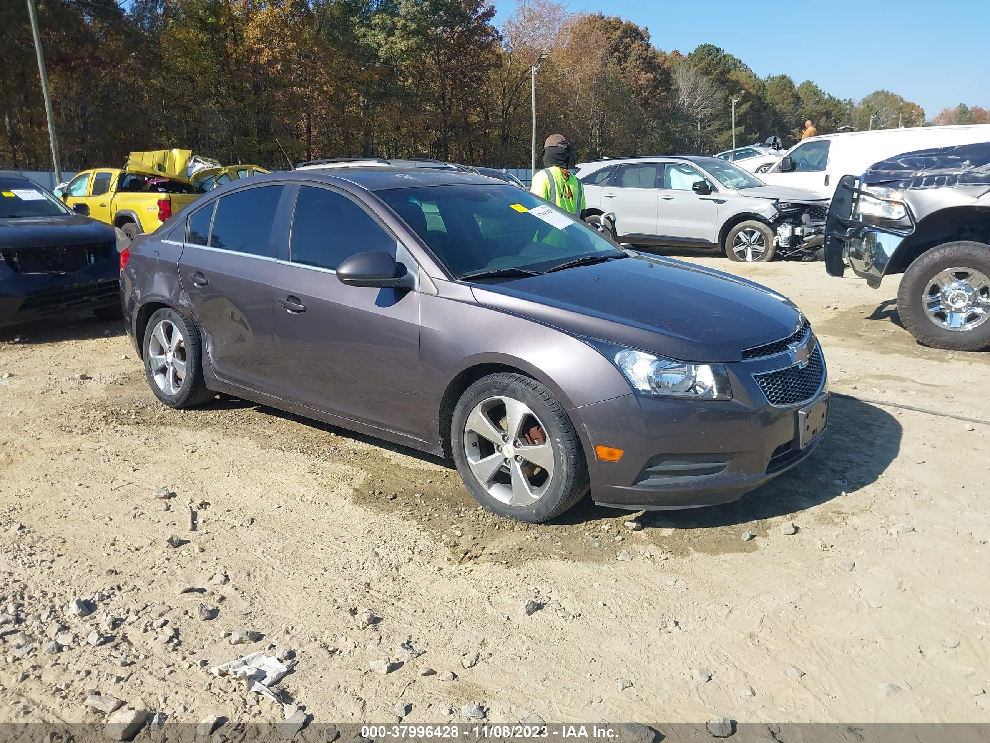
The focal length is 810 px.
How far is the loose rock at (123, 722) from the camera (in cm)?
252.3
